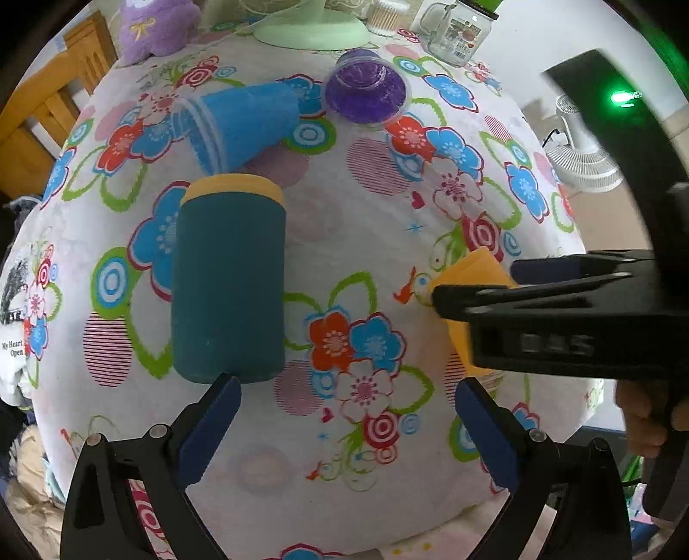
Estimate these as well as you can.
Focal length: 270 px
How far is the blue cup at pixel (245, 120) from the dark green cup at pixel (228, 284)?
Answer:
4.4 in
What's the depth of pixel (216, 233) in this frame?
Answer:
4.6 in
Estimate the distance from the camera to pixel (317, 317).
Answer:
7.0 in
Depth ordering question: the blue cup at pixel (245, 120) in front of the purple cup at pixel (366, 90) relative to the camera?
Answer:
yes
Estimate depth: the orange cup at pixel (473, 275).
Answer:
6.2 in
